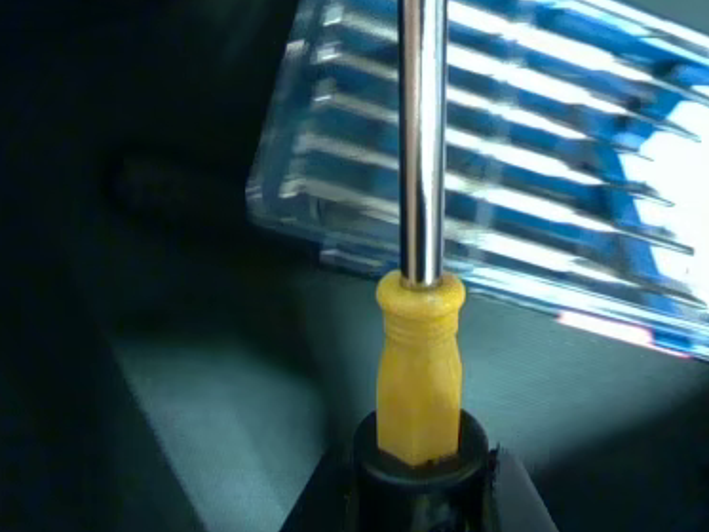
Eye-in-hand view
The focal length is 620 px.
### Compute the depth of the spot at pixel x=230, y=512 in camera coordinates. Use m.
0.152 meters

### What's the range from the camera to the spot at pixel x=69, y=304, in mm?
140 millimeters

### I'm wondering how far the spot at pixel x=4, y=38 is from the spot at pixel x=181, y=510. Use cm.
11.0 centimeters

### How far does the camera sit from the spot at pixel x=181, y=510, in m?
0.147 meters

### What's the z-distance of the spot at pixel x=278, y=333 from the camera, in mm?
150 millimeters

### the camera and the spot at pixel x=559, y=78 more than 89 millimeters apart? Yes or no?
yes

